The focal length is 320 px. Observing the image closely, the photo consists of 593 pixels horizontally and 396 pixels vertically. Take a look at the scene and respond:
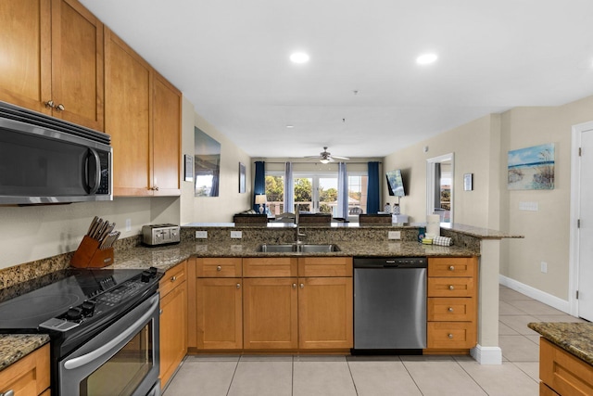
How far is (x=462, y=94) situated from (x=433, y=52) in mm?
1206

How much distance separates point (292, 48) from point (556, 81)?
2419 mm

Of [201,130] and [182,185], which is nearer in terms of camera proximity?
[182,185]

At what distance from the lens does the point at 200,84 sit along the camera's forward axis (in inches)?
119

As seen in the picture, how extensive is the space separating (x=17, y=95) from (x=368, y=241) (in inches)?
108

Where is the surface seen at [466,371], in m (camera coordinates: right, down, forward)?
(1.30, 1.33, 2.48)

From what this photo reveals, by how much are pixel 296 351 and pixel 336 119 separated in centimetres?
327

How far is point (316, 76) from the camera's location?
109 inches

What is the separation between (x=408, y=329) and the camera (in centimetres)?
261

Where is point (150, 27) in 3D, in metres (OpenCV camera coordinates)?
(-0.89, -1.04, 1.98)

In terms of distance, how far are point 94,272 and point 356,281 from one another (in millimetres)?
1807

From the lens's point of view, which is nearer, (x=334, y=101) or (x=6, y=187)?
(x=6, y=187)

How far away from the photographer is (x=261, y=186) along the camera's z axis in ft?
30.8

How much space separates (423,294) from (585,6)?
2.07 m

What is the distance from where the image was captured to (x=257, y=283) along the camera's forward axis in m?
2.59

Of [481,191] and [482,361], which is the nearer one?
[482,361]

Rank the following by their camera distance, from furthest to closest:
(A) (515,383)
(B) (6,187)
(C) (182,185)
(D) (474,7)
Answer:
(C) (182,185)
(A) (515,383)
(D) (474,7)
(B) (6,187)

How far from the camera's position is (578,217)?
3500 mm

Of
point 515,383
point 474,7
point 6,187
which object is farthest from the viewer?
point 515,383

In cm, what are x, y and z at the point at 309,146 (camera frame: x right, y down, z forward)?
(28, -117, 730)

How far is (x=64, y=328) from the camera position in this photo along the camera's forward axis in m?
1.13

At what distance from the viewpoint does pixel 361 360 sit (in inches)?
103

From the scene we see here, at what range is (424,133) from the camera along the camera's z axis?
5832mm
